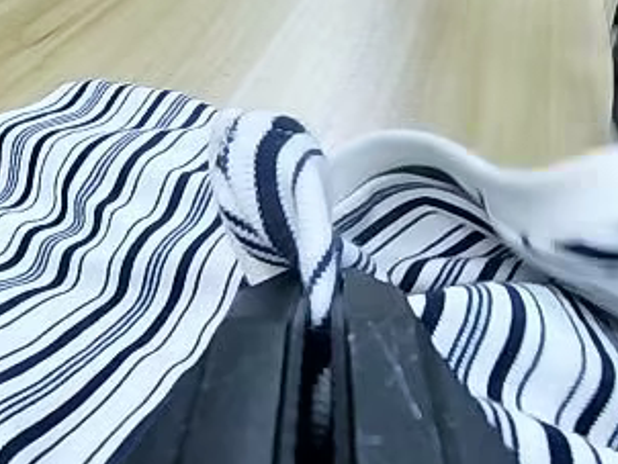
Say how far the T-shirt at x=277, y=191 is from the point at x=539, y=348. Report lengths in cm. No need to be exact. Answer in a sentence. Measured in 3D, the distance from the T-shirt at x=277, y=191 to the point at x=539, y=348 is 7 cm.
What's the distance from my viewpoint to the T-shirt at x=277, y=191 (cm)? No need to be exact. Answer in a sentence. Judging by eye, the T-shirt at x=277, y=191 is 9 cm from the camera.
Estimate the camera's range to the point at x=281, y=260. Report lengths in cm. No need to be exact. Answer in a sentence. The camera is separated from the point at x=281, y=260 by 9 cm.
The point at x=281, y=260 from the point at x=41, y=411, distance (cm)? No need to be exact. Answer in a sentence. The estimated distance from the point at x=41, y=411 to the point at x=281, y=260 is 9 cm.
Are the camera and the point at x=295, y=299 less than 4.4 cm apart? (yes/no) No.
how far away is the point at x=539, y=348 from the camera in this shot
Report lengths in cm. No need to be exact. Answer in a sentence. The estimated depth of the point at x=539, y=348 from the camera is 13 cm.
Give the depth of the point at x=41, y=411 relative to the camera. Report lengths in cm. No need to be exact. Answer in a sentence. Judging by eye, the point at x=41, y=411 is 14 cm from the camera.
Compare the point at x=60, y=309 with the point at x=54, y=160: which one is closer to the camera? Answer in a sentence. In the depth comparison of the point at x=60, y=309 and the point at x=54, y=160, the closer one is the point at x=60, y=309.
